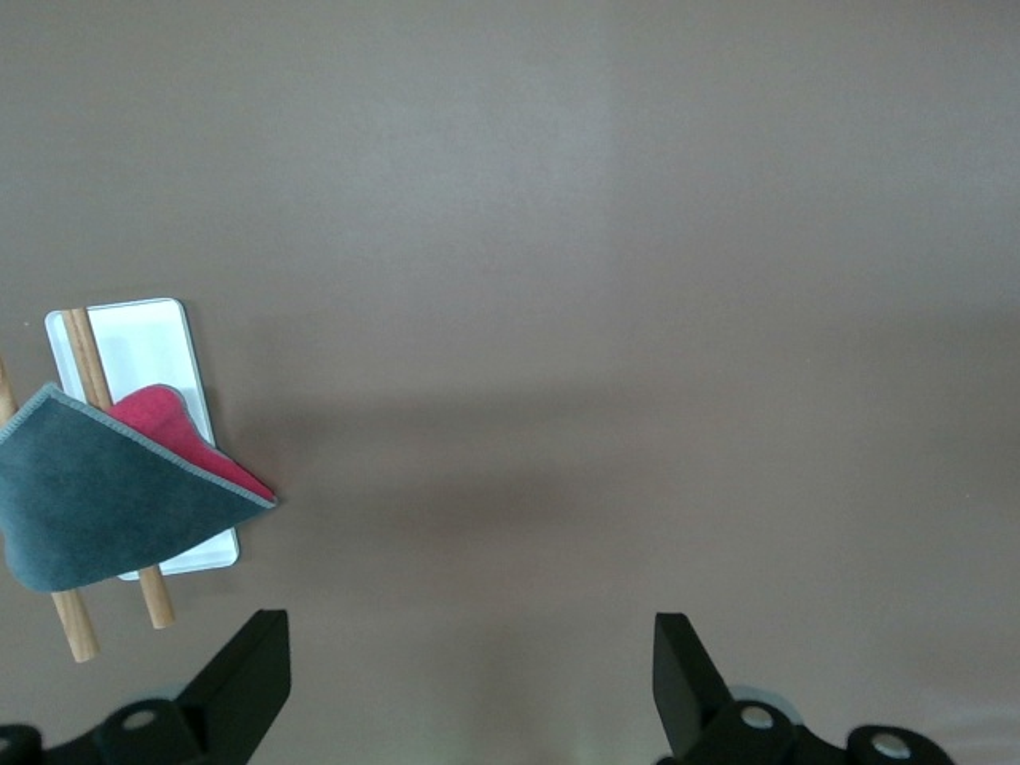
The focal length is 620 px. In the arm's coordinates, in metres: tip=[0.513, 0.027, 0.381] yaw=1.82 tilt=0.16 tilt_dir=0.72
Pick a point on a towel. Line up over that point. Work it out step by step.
Towel: at (94, 502)
Going straight down, the gripper lands at: (470, 362)
Offset right in the picture ≈ -0.256 m
Offset up in the picture ≈ -0.065 m
Picture right, in the arm's axes = (cos(yaw), sin(yaw)) = (cos(1.82), sin(1.82)) = (-0.247, 0.969)
Picture up, in the arm's axes = (-sin(yaw), cos(yaw)) = (-0.969, -0.247)
Move = offset right × picture right + offset up × picture up = -0.256 × (-0.247, 0.969) + (-0.065) × (-0.969, -0.247) = (0.126, -0.232) m
Target = tip + move = (0.513, 0.027) + (0.126, -0.232) = (0.639, -0.205) m
Distance to move = √(0.126² + (-0.232)²) = 0.264 m
Lined up to begin with (within 0.02 m)? 0.264 ≥ 0.02, so no
